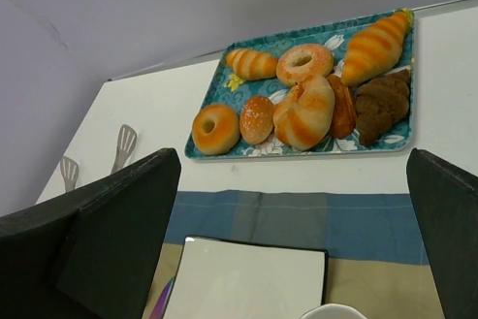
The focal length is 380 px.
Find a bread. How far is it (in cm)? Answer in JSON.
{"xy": [374, 48], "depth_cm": 54.3}
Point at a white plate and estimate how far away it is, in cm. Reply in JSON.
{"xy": [234, 289], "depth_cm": 45.5}
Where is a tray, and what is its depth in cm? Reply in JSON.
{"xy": [228, 89], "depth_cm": 70.8}
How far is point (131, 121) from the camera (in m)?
0.794
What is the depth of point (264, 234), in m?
0.495
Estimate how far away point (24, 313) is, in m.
0.067
